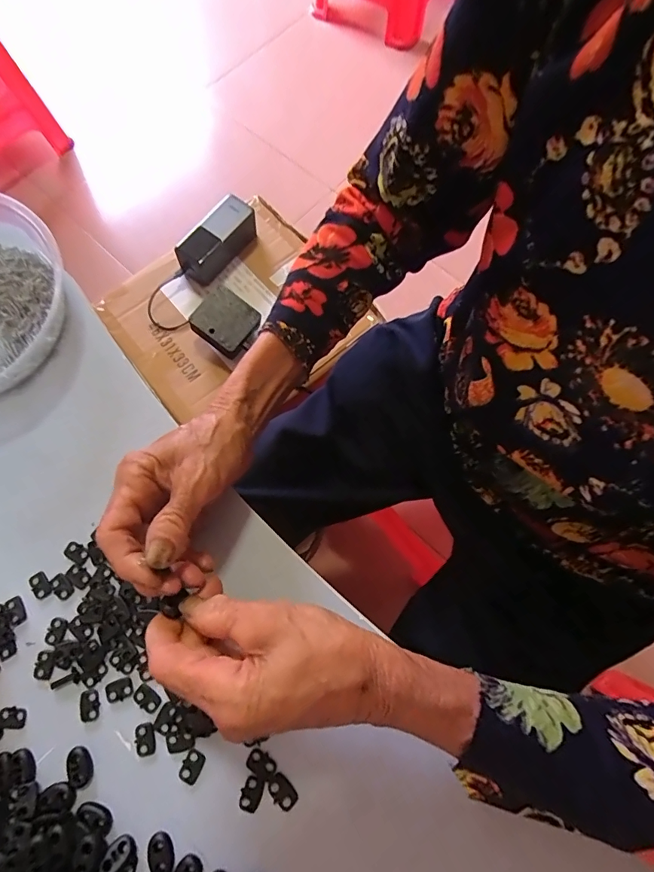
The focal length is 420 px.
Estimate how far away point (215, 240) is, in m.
0.624
